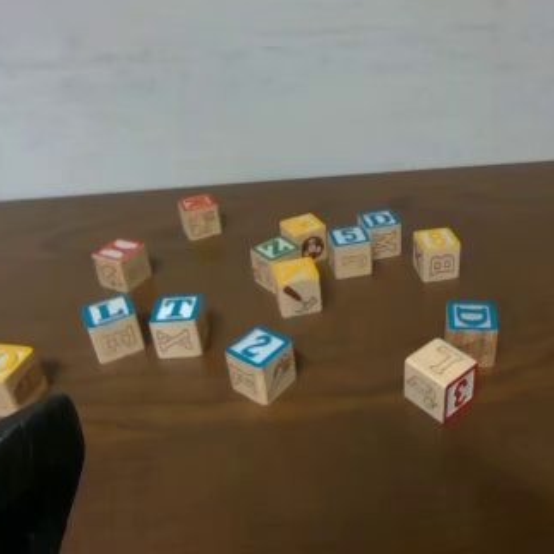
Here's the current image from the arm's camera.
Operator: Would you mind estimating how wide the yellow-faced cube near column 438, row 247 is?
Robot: The real-world width of the yellow-faced cube near column 438, row 247 is close to 3.4 cm.
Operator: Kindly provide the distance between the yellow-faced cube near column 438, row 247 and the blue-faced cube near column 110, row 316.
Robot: Straight-line distance, the yellow-faced cube near column 438, row 247 to the blue-faced cube near column 110, row 316: 23.6 cm.
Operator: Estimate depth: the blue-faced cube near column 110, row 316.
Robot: By my estimate, the blue-faced cube near column 110, row 316 is 36.2 cm from the camera.
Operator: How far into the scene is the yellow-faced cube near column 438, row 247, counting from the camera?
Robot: From where the picture was taken, the yellow-faced cube near column 438, row 247 is about 42.7 cm away.
